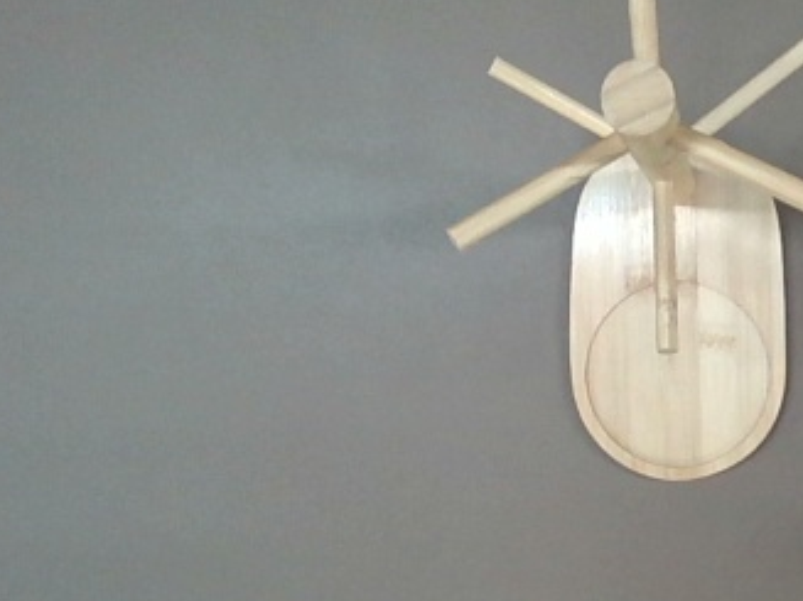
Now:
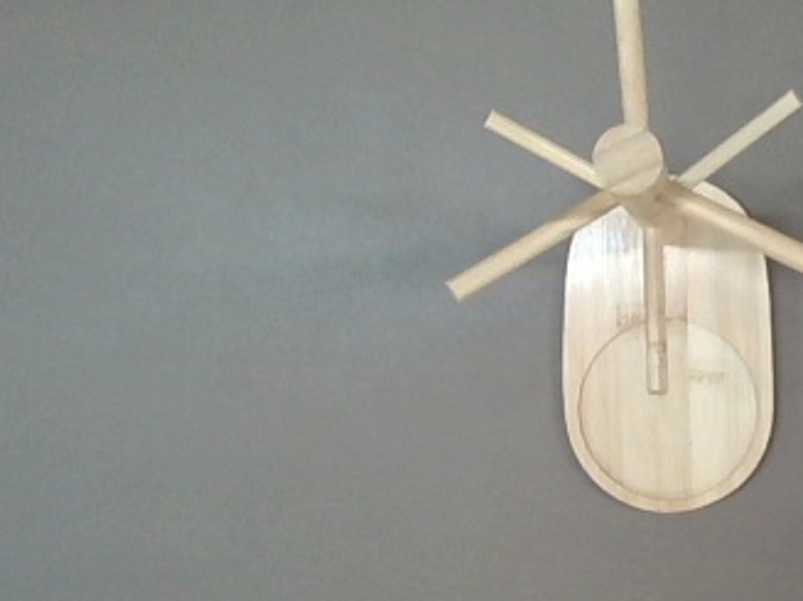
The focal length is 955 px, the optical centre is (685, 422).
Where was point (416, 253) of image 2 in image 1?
[419, 212]
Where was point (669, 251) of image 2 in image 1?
[679, 211]
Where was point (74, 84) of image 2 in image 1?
[67, 36]
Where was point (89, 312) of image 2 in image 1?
[85, 272]
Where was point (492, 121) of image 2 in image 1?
[496, 68]
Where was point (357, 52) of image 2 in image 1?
[358, 3]
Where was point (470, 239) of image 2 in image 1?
[474, 197]
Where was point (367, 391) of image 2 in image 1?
[369, 354]
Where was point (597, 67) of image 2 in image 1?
[606, 19]
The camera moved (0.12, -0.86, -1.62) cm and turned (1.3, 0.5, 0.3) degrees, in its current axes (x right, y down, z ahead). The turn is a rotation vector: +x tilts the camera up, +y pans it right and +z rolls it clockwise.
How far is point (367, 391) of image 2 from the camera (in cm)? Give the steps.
Match in image 1: (369, 354)
Lens distortion: small
Without the rotation = (369, 354) rotated by (-1.3, -0.5, -0.3) degrees = (360, 377)
Parallax in y = 377 - 391 = -14 px
Pixels from centre = 377 - 422 = -45 px
Depth = (focal length * move down - pixels from centre * move ahead) / parallax = (955 * (-0.86) - (-45) * (-1.62)) / (-14) = (-821.3 - 72.9) / (-14) = -894.2 / (-14) = 63.9 cm
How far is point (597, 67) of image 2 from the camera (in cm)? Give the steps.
Match in image 1: (606, 19)
Lens distortion: small
Without the rotation = (606, 19) rotated by (-1.3, -0.5, -0.3) degrees = (596, 44)
Parallax in y = 44 - 67 = -23 px
Pixels from centre = 44 - 422 = -378 px
Depth = (focal length * move down - pixels from centre * move ahead) / parallax = (955 * (-0.86) - (-378) * (-1.62)) / (-23) = (-821.3 - 612.36) / (-23) = -1433.66 / (-23) = 62.3 cm
